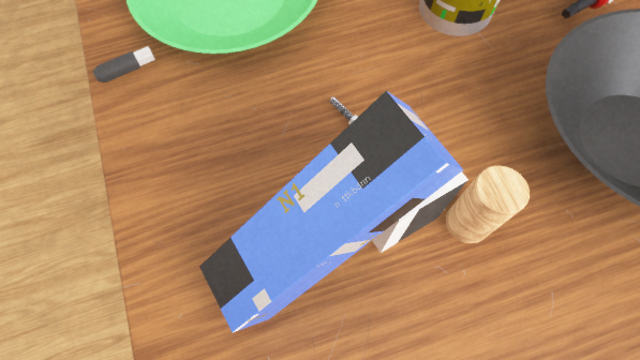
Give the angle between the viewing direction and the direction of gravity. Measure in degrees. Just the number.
25

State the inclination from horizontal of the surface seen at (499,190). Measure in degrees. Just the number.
0

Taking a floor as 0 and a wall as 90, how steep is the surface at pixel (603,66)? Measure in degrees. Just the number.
44

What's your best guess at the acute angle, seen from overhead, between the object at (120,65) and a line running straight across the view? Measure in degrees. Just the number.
30

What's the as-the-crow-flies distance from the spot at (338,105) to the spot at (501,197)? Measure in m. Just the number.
0.156

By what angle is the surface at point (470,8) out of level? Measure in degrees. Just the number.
90

